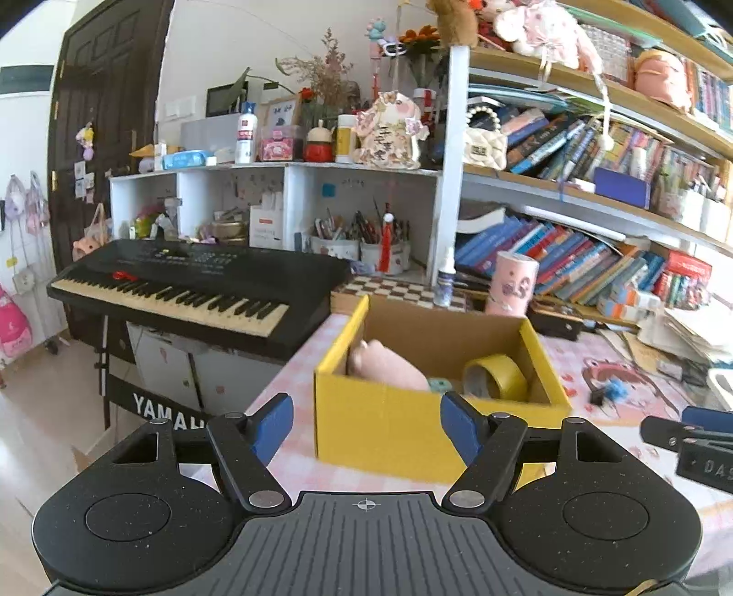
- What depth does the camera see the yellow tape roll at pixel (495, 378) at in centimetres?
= 37.8
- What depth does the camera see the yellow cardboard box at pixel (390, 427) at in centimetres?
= 30.2
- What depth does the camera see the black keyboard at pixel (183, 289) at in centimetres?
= 71.3
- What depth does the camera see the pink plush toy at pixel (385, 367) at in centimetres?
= 38.5
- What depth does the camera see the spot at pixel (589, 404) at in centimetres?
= 45.4
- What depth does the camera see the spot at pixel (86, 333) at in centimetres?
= 167.4
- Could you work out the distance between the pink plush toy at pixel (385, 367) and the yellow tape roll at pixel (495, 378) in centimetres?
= 13.1
